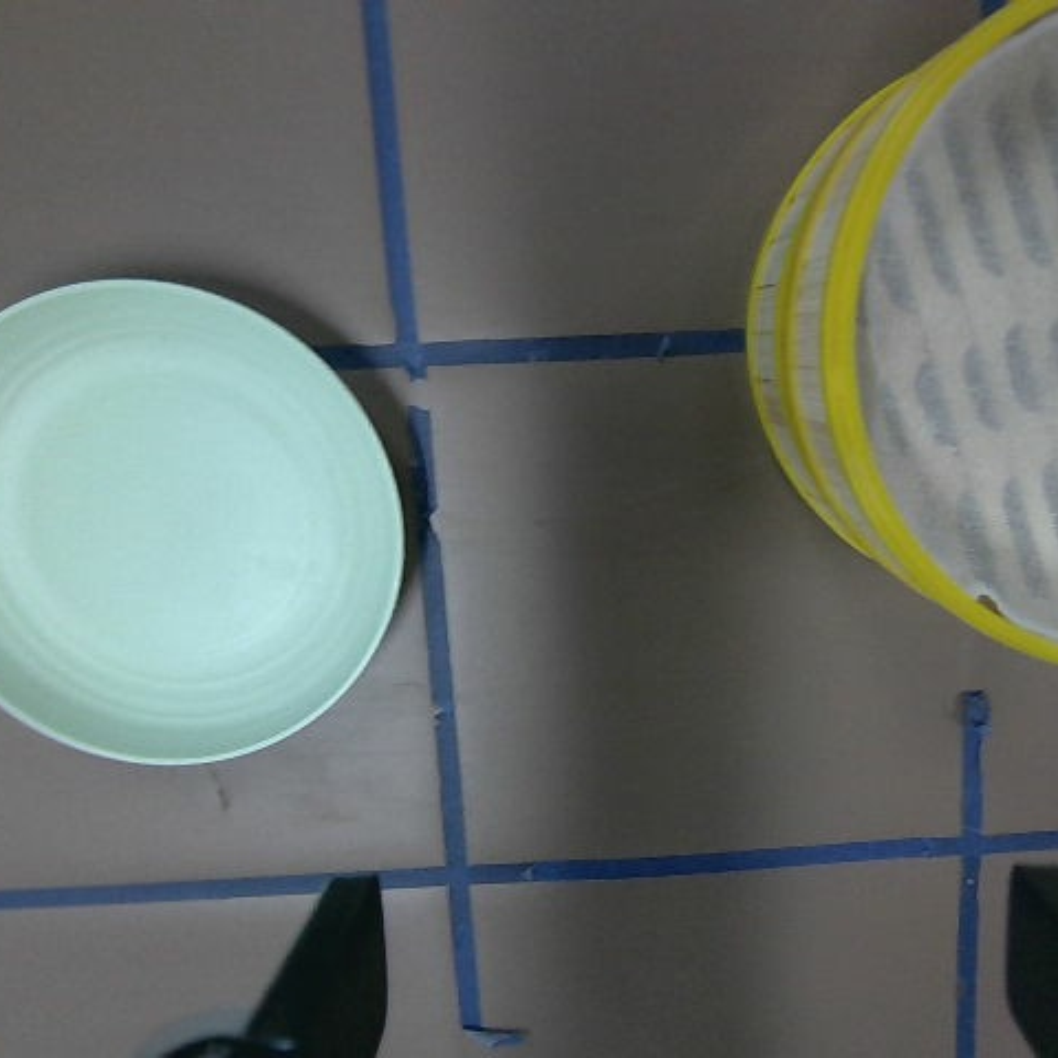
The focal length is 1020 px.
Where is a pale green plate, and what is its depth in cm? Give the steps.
Location: (150, 516)
Opposite edges: (150, 283), (150, 761)
Size in pixels = 761 - 283 = 478 px
Physical size ≈ 19.8 cm
Depth = focal length · physical size / size in pixels = 1020 · 19.8 / 478 = 42.3 cm
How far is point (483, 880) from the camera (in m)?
0.480
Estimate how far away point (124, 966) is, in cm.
48.1
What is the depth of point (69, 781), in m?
0.462
